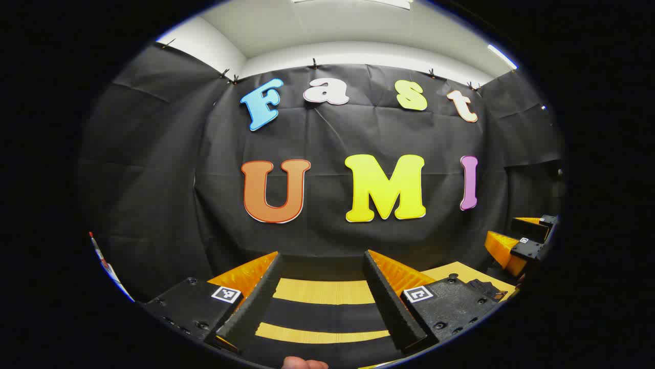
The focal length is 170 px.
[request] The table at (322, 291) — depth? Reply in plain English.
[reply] The distance from the camera to the table at (322, 291) is 55.0 cm.
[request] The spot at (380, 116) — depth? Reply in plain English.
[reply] The distance from the camera to the spot at (380, 116) is 67.0 cm.
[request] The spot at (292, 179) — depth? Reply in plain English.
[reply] The distance from the camera to the spot at (292, 179) is 66.0 cm.
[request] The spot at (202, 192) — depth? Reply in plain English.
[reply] The distance from the camera to the spot at (202, 192) is 64.3 cm.
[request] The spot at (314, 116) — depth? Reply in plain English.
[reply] The distance from the camera to the spot at (314, 116) is 68.6 cm.
